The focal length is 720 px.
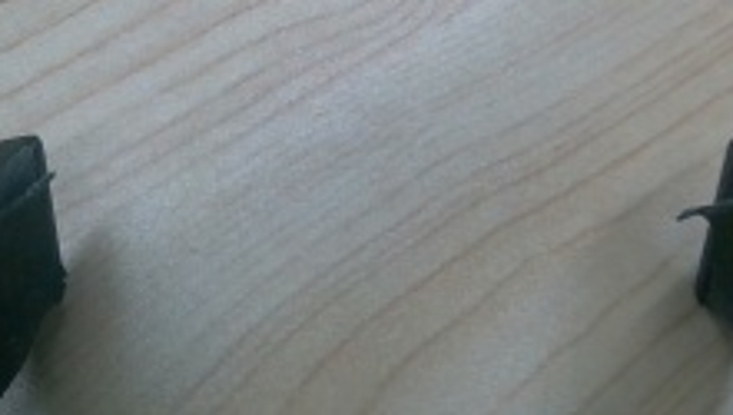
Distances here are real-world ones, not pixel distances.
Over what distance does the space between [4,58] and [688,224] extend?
0.105 meters

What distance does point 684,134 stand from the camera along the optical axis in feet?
0.360

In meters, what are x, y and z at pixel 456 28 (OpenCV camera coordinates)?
(0.014, -0.029, 0.115)

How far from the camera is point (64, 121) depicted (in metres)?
0.104

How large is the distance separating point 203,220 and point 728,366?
7.2cm

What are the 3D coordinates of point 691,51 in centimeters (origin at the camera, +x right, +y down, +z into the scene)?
(5.1, -2.5, 11.6)

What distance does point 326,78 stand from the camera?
110 mm

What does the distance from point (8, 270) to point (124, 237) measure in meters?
0.025

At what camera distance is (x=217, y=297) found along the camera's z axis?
3.77 inches

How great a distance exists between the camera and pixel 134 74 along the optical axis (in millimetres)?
108

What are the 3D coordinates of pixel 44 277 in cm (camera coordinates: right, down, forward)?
(-3.8, 0.8, 8.4)

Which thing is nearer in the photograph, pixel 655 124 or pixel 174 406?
pixel 174 406

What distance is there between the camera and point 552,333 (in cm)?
9.7

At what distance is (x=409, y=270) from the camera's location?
99mm

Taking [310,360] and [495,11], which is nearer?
[310,360]

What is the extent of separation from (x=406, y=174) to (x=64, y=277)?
0.162ft

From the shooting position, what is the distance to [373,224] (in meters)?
0.101

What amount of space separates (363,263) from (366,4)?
0.143 feet

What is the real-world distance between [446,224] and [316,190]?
0.019 meters

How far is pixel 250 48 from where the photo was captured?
11.1cm
